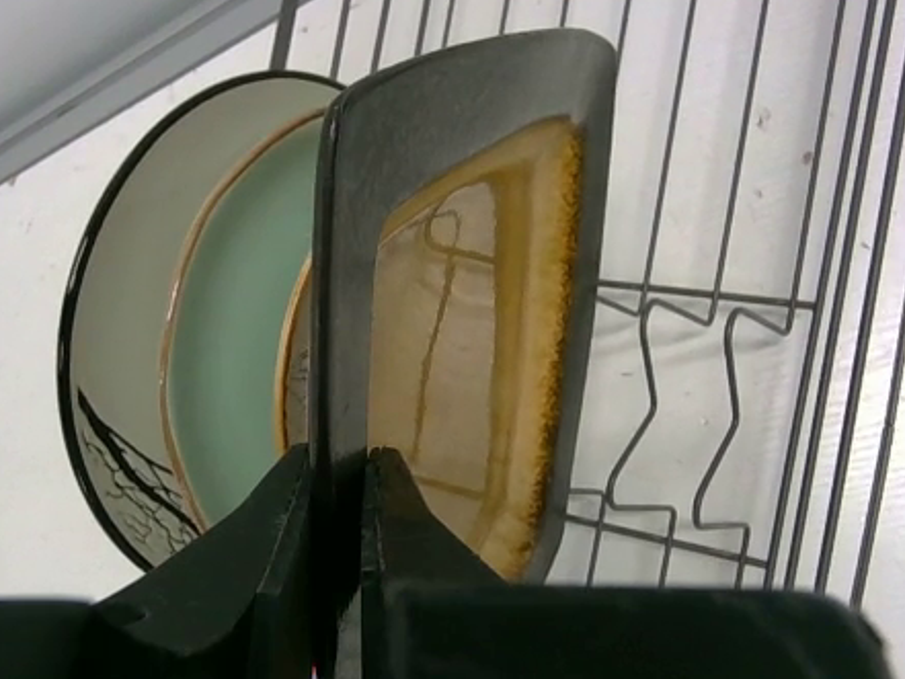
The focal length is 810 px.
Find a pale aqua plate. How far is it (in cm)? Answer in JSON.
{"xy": [253, 238], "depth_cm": 26.6}
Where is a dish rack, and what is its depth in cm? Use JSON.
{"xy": [778, 9], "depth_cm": 36.1}
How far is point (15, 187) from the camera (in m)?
0.580
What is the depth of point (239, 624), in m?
0.067
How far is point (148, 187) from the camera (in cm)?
25.6
